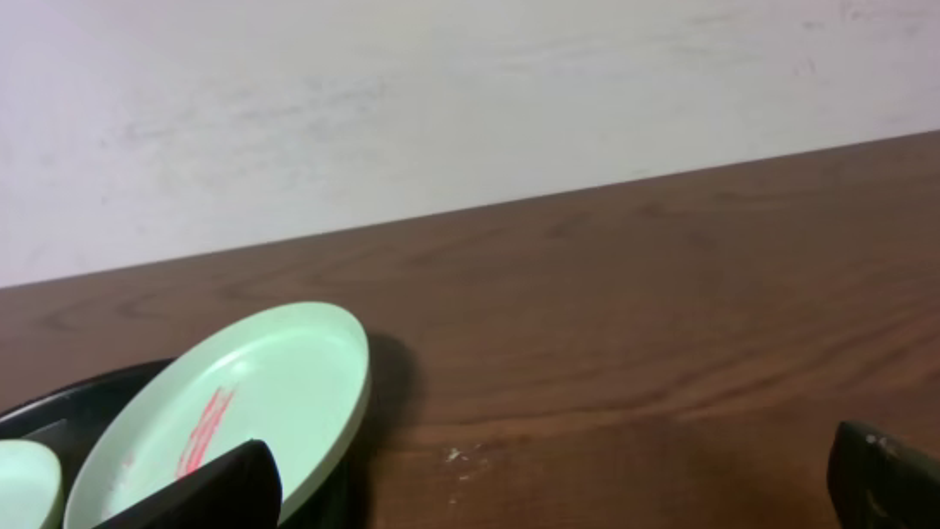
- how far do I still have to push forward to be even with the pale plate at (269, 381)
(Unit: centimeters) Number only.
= 23.4
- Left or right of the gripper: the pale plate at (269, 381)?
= left
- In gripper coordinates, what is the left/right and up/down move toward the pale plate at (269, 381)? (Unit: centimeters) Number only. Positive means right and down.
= [-18.0, 14.8]
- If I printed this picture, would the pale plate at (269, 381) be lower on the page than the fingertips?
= no
